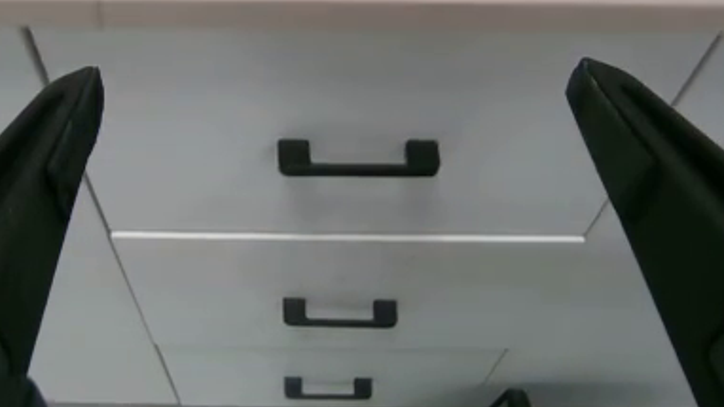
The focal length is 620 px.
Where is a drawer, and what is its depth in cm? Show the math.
Location: (393, 379)
Endpoints: (173, 378), (485, 380)
Size in pixels = √((485 - 173)² + (380 - 378)²) = 312 px
Physical size ≈ 34.3 cm
Depth = focal length · physical size / size in pixels = 620 · 34.3 / 312 = 68.2 cm
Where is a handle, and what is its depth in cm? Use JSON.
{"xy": [421, 150], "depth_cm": 36.2}
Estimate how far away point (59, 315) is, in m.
0.558
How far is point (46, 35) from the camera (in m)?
0.305
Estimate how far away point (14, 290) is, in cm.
8.6
